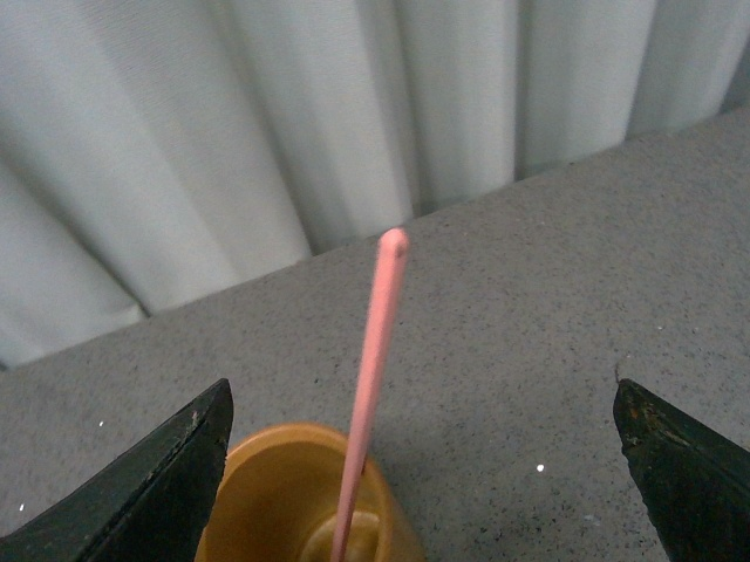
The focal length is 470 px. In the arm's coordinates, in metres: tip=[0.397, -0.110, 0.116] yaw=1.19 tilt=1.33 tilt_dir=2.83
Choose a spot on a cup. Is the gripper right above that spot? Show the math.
Cup: at (277, 497)
Going straight down, the gripper lands: below the image
Gap right in the image ≈ -0.084 m
Gap up in the image ≈ 0.029 m
Image right, in the arm's axes = (cos(yaw), sin(yaw)) = (cos(1.19), sin(1.19)) = (0.372, 0.928)
Image up, in the arm's axes = (-sin(yaw), cos(yaw)) = (-0.928, 0.372)
Move = gap right × image right + gap up × image up = -0.084 × (0.372, 0.928) + 0.029 × (-0.928, 0.372) = (-0.058, -0.067) m
Target = tip + move = (0.397, -0.110) + (-0.058, -0.067) = (0.339, -0.177) m
Length of the move = √((-0.058)² + (-0.067)²) = 0.089 m
Lined up (within 0.02 m)? 0.089 ≥ 0.02, so no
